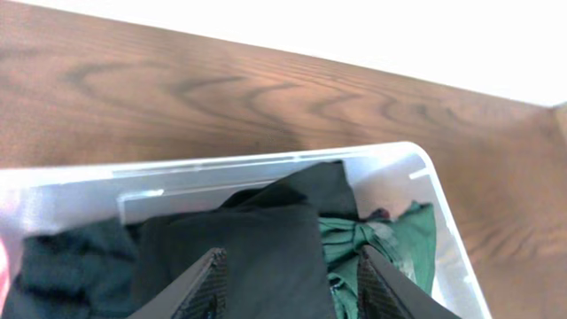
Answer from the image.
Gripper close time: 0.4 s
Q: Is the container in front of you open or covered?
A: It's open at the top, with cloth visible inside.
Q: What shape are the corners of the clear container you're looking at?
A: The corner in view is rounded.
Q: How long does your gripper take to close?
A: 0.4 s
Q: Camera distance of the black garment near x=257, y=248? In cm, please. Answer in JSON.
A: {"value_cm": 19.9}
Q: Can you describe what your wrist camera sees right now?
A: A clear or whitish plastic container holding dark and green fabric sits on a brown wood-grain surface. Two dark gripper fingertips show at the bottom edge, and there is a plain white area at the upper right.
